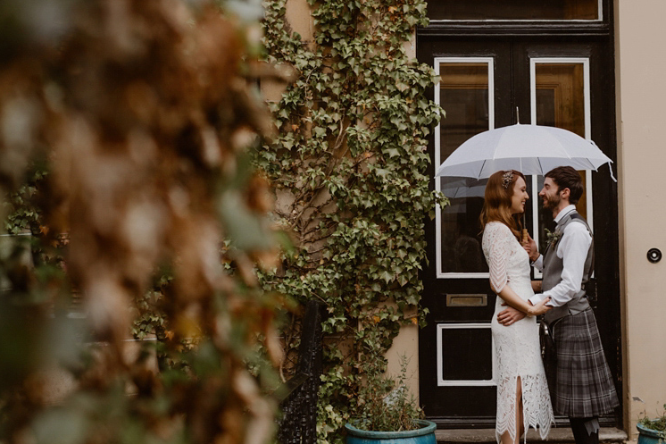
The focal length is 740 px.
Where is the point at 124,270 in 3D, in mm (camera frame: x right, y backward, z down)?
(-155, -564, 36)

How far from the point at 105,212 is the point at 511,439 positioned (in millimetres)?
4714

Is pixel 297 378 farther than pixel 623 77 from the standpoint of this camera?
No

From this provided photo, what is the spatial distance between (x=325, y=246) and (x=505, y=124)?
6.08 ft

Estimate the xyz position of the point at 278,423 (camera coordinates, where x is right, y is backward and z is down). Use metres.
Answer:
(-0.21, -2.86, 0.77)

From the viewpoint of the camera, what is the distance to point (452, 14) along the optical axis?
6237 millimetres

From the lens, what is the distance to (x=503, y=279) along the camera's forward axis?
15.6 ft

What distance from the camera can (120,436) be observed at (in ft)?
2.16

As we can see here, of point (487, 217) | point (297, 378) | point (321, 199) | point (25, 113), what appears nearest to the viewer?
point (25, 113)

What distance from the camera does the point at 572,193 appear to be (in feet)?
16.0

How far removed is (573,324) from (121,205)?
471 cm

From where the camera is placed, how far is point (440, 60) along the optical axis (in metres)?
6.20

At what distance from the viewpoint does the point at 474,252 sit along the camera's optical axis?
610cm

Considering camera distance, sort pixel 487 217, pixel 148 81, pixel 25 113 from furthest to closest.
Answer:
1. pixel 487 217
2. pixel 148 81
3. pixel 25 113

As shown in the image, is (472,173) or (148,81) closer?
(148,81)

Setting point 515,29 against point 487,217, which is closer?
point 487,217

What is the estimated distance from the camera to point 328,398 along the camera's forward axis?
5.47 m

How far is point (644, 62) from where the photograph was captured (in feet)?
18.8

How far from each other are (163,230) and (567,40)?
616 cm

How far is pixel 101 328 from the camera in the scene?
543 mm

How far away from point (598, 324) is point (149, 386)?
5.69 m

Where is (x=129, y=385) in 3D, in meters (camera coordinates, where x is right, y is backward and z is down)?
(-0.27, -1.02, 0.22)

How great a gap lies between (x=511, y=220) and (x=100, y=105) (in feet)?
14.9
